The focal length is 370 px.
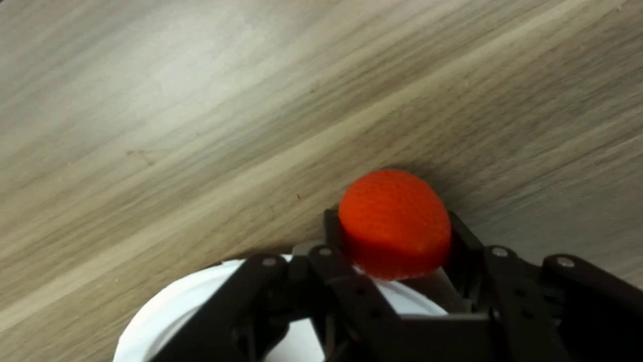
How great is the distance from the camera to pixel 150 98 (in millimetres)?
171

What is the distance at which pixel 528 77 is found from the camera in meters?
0.150

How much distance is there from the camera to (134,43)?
16.4cm

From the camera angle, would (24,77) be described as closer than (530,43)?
No

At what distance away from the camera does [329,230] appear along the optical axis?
0.475ft

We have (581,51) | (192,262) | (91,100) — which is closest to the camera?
(581,51)

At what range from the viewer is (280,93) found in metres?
0.163

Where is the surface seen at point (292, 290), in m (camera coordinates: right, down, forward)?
(-0.010, 0.034, 0.115)

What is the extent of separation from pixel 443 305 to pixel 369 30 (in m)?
0.136

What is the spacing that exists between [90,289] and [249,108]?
0.141 metres

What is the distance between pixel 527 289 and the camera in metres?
0.098

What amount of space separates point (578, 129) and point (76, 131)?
0.749 ft

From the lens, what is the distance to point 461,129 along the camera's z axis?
159 millimetres

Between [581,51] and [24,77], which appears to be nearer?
[581,51]

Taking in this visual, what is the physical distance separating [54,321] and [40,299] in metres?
0.015

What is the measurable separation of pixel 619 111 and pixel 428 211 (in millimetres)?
90

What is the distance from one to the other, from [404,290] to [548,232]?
0.072 metres

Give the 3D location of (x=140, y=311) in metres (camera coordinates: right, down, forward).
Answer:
(-0.091, 0.064, 0.183)

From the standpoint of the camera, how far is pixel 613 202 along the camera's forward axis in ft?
0.529

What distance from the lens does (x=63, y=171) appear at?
0.613 ft

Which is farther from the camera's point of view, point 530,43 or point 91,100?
point 91,100

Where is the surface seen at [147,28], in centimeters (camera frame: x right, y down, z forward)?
(-7.7, -6.8, 16.1)

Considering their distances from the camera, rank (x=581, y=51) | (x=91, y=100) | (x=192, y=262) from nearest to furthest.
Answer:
1. (x=581, y=51)
2. (x=91, y=100)
3. (x=192, y=262)
